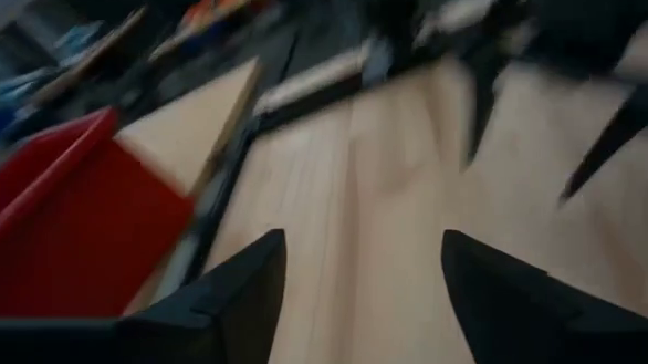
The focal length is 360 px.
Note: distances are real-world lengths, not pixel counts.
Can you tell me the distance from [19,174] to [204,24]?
7.561 ft

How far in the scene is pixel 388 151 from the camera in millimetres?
531

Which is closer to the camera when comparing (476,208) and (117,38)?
(476,208)

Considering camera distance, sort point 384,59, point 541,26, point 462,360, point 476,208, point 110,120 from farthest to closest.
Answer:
point 384,59
point 110,120
point 476,208
point 462,360
point 541,26

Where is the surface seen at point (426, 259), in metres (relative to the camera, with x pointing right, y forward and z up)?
(0.111, 0.381, -0.084)

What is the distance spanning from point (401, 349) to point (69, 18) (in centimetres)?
478.7

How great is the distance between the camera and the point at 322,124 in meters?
0.684

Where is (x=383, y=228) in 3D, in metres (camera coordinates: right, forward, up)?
(0.074, 0.441, -0.058)

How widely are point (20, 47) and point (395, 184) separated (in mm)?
4403

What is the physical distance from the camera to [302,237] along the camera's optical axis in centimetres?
51.0

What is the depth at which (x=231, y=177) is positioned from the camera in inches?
27.89

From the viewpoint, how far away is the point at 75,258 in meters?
0.482

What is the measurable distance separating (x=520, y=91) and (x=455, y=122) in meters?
0.091

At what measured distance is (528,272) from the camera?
0.250 ft

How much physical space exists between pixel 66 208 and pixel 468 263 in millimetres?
530

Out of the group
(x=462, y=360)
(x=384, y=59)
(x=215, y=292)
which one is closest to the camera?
(x=215, y=292)

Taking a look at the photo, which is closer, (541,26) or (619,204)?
(541,26)

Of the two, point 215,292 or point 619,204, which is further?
point 619,204

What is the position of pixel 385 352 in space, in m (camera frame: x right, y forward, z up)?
(0.060, 0.341, -0.165)

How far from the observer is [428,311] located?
0.344m

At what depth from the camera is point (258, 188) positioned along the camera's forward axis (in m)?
0.658

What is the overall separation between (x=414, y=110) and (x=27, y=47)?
14.259 feet

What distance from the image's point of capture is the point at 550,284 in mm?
70
